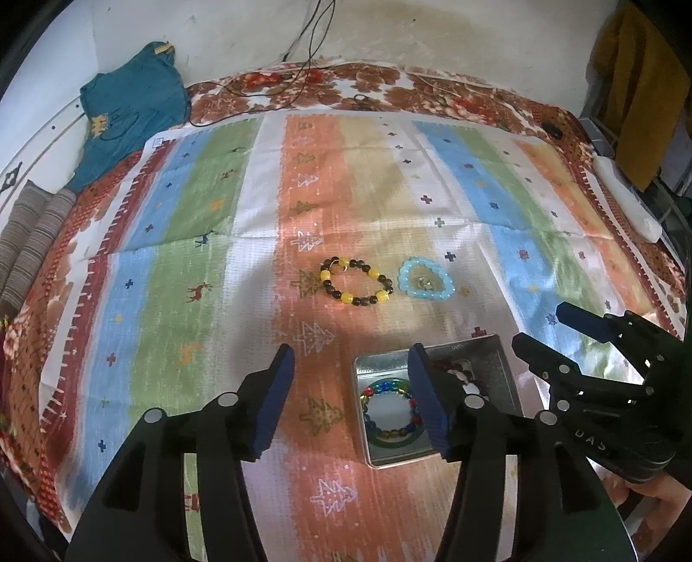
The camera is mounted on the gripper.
Input: In the actual world, point column 258, row 284 is how far from point column 199, row 149, in millimeters?
Output: around 407mm
Input: Which would the camera see as farther away: point column 259, row 102 or point column 381, row 170?
Output: point column 259, row 102
Input: Given point column 219, row 224 and point column 405, row 427, return the one closer to the camera.
Output: point column 405, row 427
Input: Point column 199, row 149 — depth, in millimeters?
Output: around 462mm
Input: Need depth of point column 443, row 470 from the camera. (Unit: millimeters)
Output: around 200mm
Input: Find the real distance, not the image one, between point column 405, row 427 and point column 443, row 470. (Unit: millimeters)
Output: around 61mm
Input: How far is point column 259, row 102 located from point column 381, row 170, in millimeters?
Output: around 465mm
Input: What's the distance to point column 258, row 284 from the camera position, in millimeters?
Output: around 301mm
